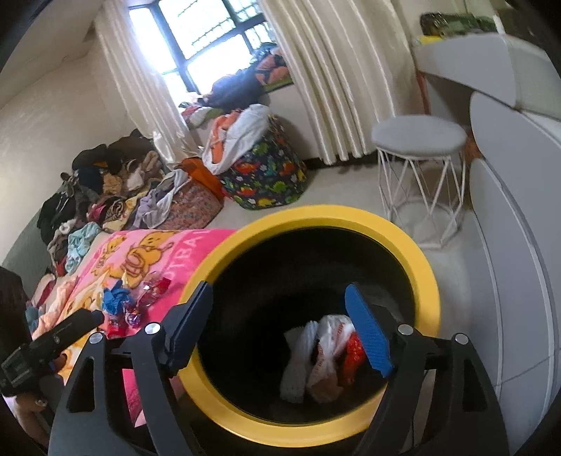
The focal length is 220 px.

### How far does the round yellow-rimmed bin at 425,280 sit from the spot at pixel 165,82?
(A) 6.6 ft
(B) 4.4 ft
A

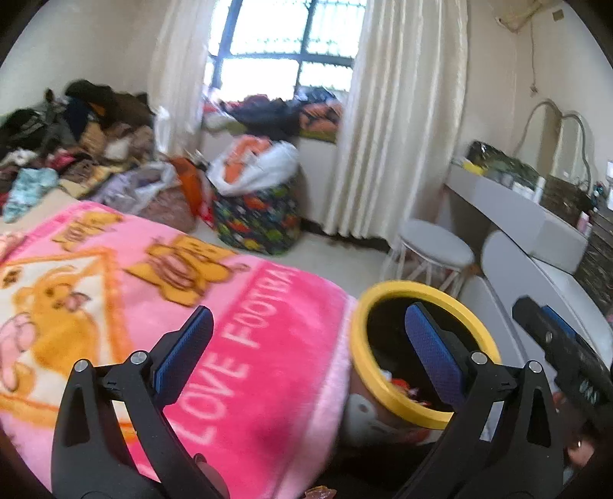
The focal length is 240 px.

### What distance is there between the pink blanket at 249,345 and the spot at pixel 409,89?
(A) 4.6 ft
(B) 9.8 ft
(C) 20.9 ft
A

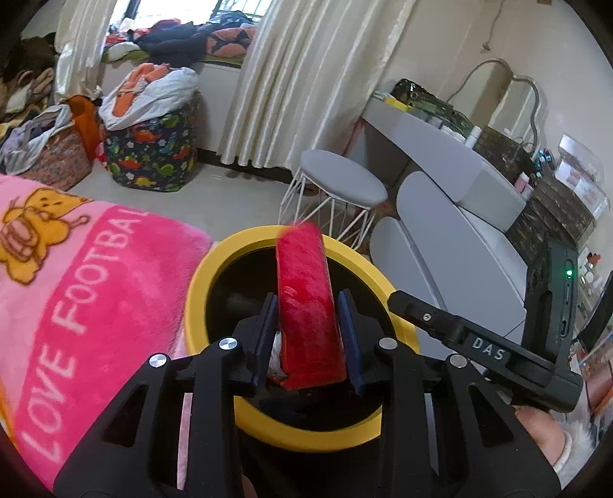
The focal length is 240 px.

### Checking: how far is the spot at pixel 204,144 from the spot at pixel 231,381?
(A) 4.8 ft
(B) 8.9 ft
A

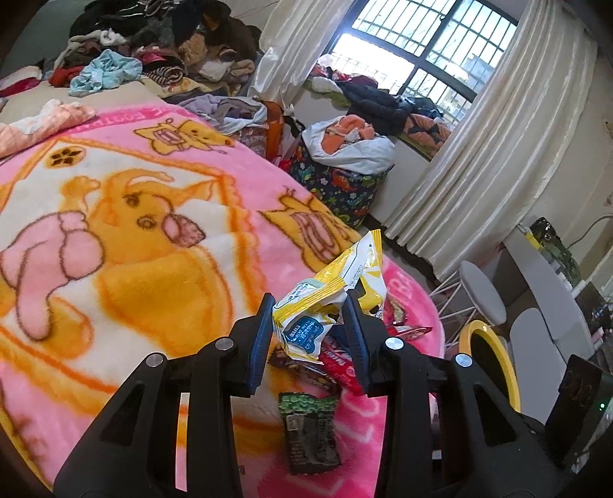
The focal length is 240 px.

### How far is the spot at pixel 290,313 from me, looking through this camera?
0.4 ft

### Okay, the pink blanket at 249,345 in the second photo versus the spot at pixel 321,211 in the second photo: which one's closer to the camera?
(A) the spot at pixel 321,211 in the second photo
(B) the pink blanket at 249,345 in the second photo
B

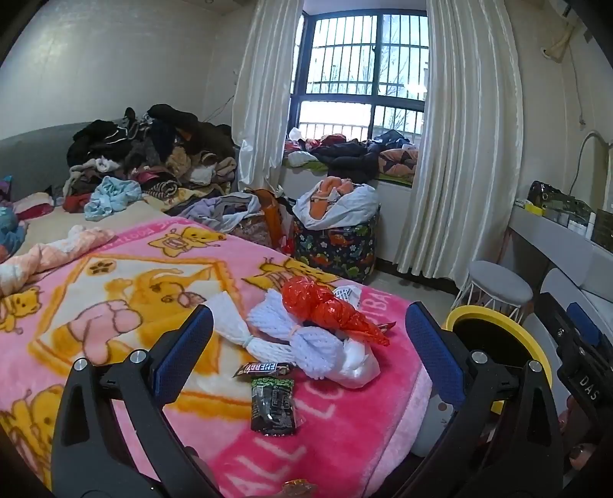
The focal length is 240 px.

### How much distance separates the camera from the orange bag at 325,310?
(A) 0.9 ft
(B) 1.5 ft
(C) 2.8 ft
A

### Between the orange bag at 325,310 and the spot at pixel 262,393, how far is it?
0.4 ft

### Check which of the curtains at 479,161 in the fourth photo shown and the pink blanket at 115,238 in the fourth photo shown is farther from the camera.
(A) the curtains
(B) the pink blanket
A

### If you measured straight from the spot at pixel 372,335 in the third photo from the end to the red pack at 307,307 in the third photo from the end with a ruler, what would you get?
0.1 ft

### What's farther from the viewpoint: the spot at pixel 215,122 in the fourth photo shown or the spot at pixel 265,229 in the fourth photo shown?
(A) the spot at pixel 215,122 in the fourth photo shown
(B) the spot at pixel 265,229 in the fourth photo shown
A

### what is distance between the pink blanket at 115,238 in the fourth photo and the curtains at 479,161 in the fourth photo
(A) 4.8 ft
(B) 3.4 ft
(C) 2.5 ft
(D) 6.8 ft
A

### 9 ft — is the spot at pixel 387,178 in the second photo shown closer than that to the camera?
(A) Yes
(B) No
A

